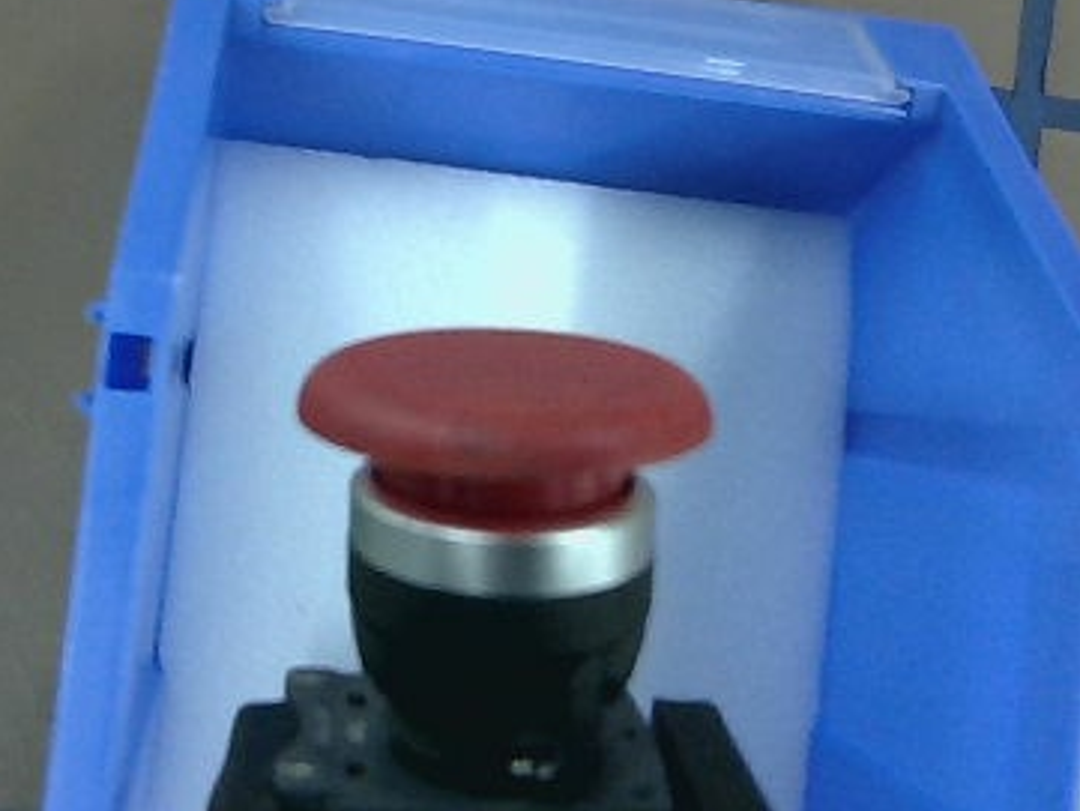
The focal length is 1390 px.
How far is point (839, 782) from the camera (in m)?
0.35
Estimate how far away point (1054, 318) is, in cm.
28.9
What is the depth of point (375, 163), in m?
0.37
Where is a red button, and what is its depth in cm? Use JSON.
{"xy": [492, 429], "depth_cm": 13.1}
